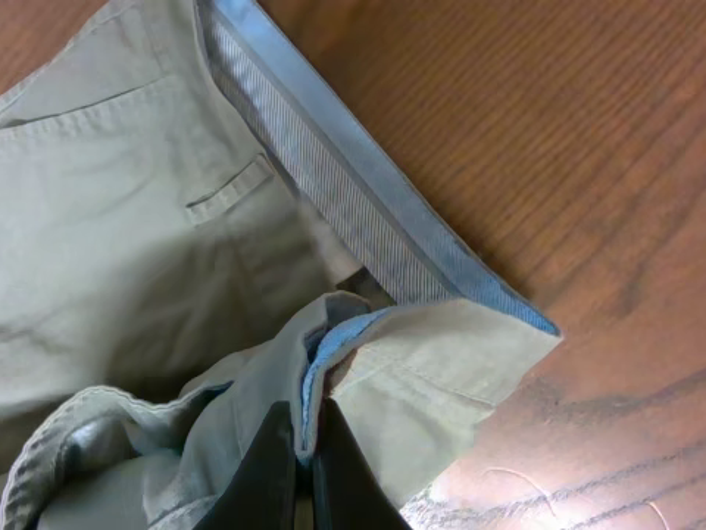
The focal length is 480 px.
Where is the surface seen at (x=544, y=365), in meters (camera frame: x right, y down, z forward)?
(0.083, 0.044, 0.218)

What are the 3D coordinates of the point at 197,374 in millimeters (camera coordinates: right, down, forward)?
(-79, 56, 237)

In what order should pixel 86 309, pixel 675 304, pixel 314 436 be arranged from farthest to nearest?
pixel 86 309, pixel 675 304, pixel 314 436

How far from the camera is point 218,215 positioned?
23.4 centimetres

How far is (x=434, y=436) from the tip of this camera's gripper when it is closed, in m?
0.12

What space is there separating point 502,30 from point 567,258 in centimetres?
10.5

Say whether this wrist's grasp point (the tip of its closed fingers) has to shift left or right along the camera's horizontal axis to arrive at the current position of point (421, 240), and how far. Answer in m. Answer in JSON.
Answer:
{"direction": "right", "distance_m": 0.040}

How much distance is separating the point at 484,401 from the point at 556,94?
0.444 ft

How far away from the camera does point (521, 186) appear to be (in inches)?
8.58

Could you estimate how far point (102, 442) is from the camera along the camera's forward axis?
23.3 centimetres

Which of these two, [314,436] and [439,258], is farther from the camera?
[439,258]

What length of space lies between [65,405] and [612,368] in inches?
10.02

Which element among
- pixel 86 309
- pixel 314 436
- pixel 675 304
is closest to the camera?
pixel 314 436

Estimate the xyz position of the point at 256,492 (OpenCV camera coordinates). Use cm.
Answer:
(-1.2, 2.9, 6.0)

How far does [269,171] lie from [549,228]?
0.13 metres

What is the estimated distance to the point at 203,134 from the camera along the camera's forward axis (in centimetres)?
23.4

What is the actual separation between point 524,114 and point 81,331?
247 millimetres

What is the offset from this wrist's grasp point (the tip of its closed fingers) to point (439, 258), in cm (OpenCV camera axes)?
(4.8, -3.7, 12.3)

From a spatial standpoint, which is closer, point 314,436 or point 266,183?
point 314,436

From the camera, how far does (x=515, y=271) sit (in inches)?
8.62

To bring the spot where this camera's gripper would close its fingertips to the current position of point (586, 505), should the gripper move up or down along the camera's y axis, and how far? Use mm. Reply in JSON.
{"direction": "down", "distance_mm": 70}

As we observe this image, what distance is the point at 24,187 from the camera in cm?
24.7

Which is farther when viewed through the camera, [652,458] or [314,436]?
[652,458]

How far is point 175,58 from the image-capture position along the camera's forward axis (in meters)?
0.23

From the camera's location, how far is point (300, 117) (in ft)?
0.74

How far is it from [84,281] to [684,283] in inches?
11.18

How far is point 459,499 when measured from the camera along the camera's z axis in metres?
0.22
